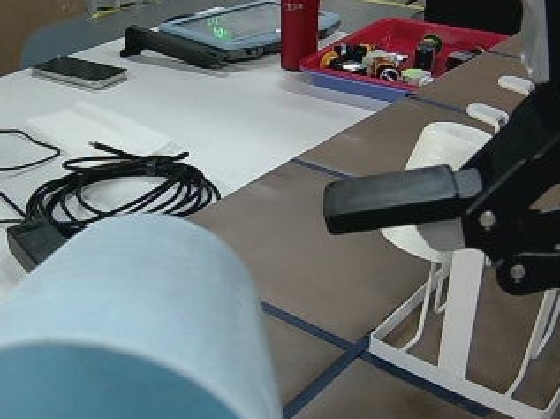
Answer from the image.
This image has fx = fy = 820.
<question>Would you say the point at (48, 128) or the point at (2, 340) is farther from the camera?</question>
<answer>The point at (48, 128)</answer>
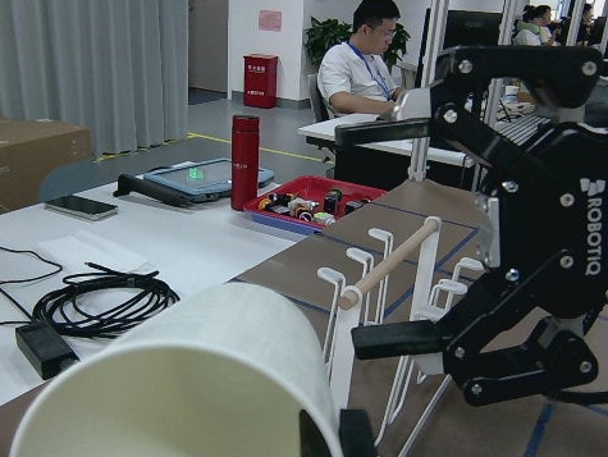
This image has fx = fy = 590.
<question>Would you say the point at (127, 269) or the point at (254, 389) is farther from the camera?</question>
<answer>The point at (127, 269)</answer>
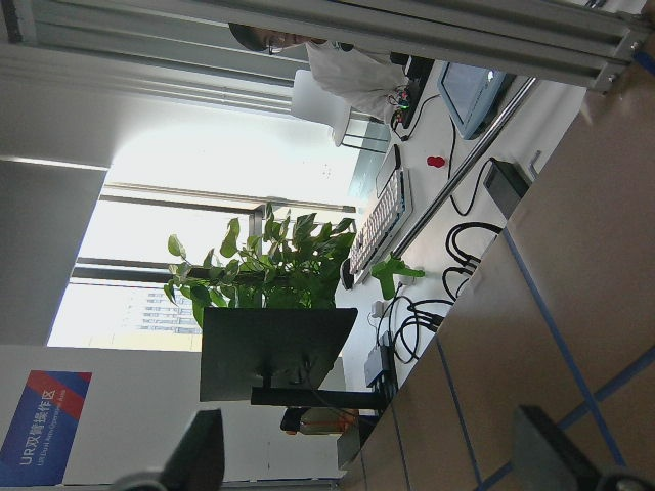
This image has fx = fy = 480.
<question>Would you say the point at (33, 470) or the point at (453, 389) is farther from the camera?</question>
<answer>The point at (33, 470)</answer>
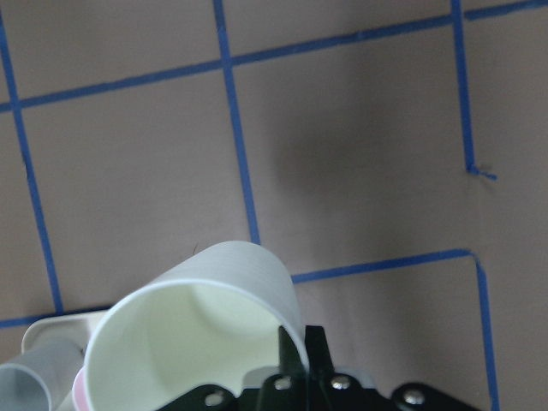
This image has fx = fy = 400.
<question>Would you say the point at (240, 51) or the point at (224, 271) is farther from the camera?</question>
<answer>The point at (240, 51)</answer>
